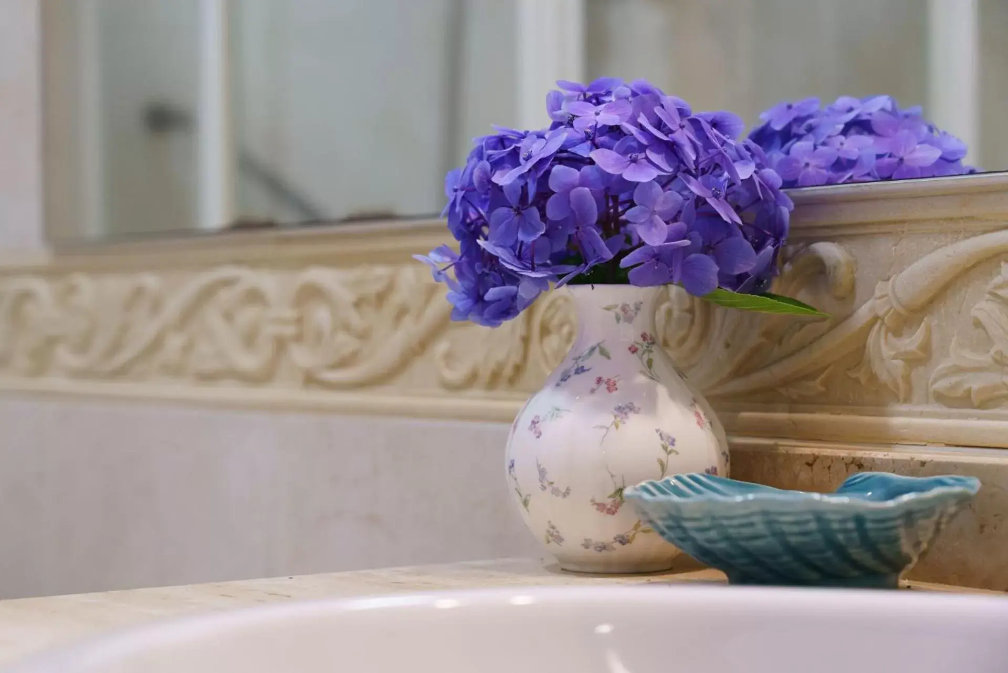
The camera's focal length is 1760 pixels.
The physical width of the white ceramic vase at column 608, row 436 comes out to 4.0 inches.
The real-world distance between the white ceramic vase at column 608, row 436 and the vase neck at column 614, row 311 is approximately 2.5 inches.
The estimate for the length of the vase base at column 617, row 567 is 2.1 inches.
